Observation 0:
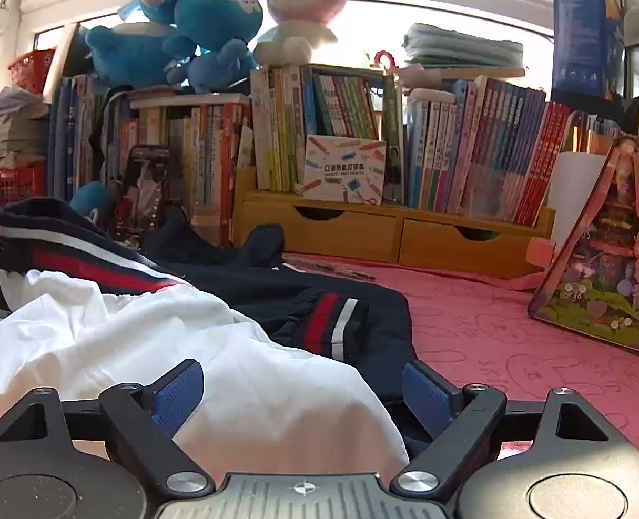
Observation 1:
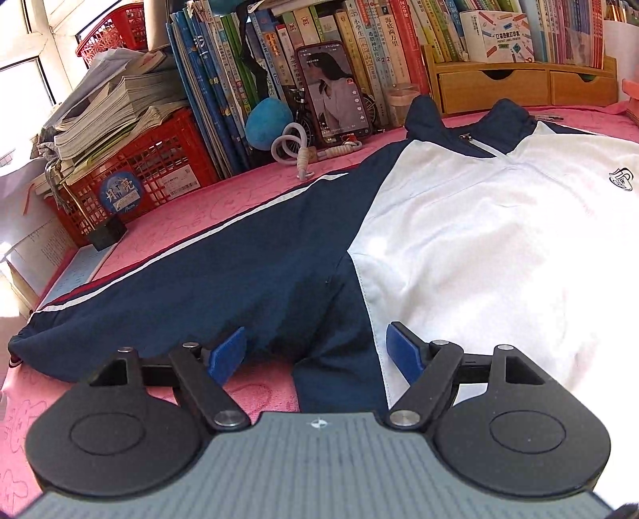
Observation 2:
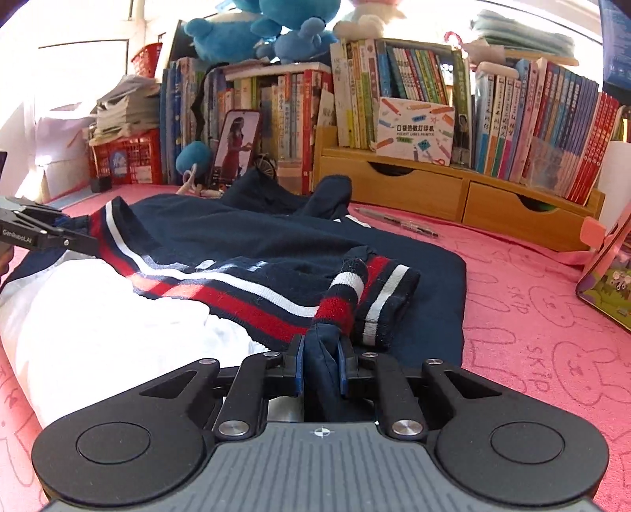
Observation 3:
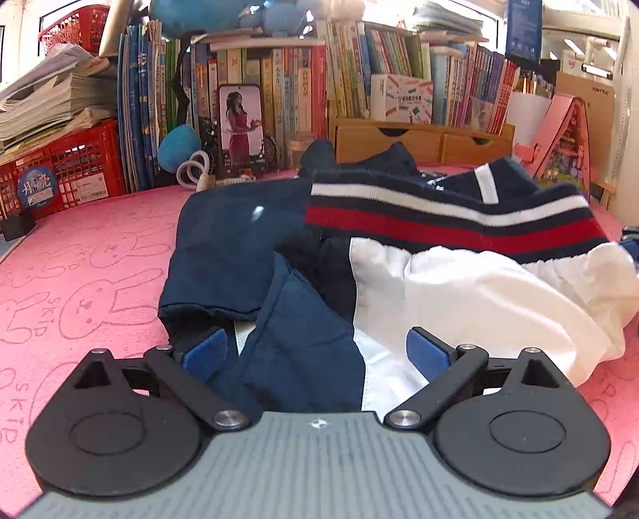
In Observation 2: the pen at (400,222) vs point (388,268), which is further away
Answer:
The pen at (400,222).
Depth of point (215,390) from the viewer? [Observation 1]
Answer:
Around 7.0cm.
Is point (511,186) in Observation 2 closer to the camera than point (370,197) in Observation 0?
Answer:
Yes.
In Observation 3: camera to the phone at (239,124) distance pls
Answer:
Around 43.9cm.
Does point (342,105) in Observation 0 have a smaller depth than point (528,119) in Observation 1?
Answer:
No.
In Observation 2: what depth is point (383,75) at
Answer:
Around 42.5cm.
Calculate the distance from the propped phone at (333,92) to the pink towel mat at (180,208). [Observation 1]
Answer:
Around 29.1cm.
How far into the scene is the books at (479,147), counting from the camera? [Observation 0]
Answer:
Around 56.8cm.
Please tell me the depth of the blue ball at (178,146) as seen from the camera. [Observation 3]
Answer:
Around 39.4cm.
